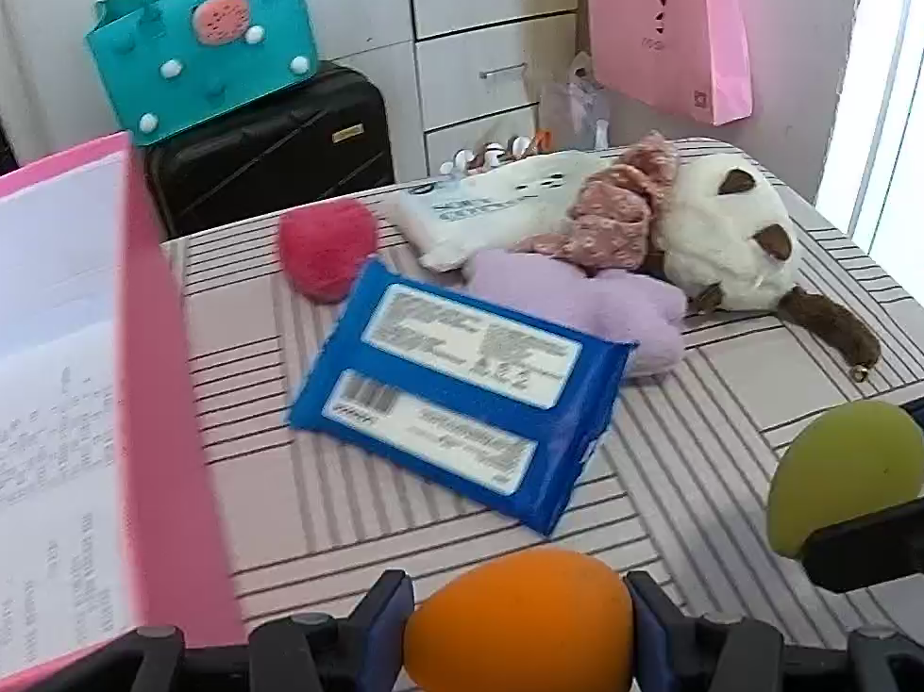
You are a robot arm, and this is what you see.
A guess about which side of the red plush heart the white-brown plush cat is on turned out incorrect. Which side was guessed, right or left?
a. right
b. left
b.
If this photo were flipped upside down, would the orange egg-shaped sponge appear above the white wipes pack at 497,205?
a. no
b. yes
b.
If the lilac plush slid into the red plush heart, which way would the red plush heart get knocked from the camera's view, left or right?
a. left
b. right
a.
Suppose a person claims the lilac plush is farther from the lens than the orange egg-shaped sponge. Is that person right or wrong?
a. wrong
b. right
b.
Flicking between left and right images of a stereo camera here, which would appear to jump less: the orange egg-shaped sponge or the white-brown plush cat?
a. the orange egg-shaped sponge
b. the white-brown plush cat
b.
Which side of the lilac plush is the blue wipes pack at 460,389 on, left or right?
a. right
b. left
b.
